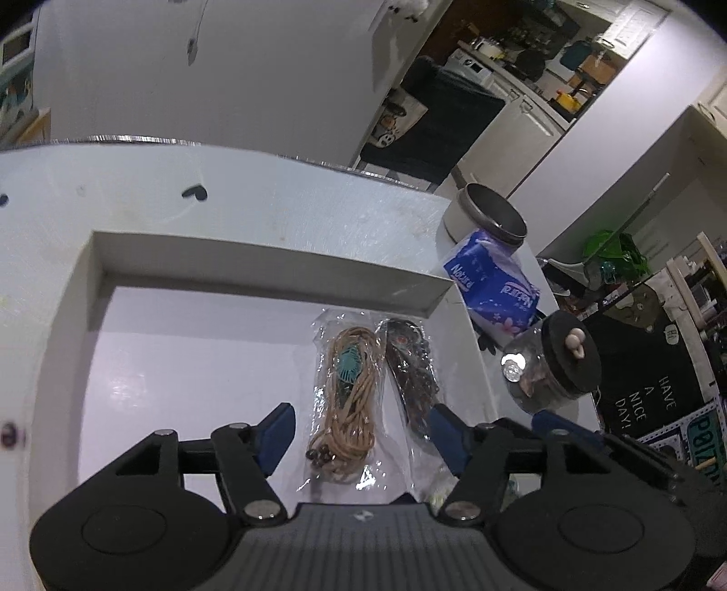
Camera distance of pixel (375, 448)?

24.8 cm from the camera.

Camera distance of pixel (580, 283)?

141.5 cm from the camera.

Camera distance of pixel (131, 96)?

62.6 cm from the camera.

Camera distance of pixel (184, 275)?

23.9 cm from the camera.

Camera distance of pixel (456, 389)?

29.1 cm from the camera.

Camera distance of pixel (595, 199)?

119.1 cm from the camera.

